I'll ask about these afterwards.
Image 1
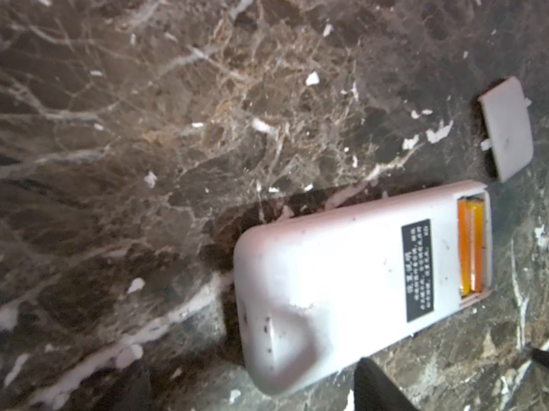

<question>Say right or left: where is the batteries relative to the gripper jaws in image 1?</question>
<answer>right</answer>
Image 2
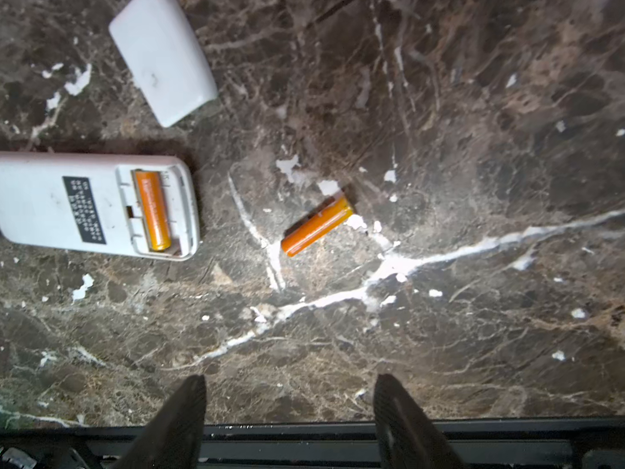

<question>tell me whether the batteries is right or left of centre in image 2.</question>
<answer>left</answer>
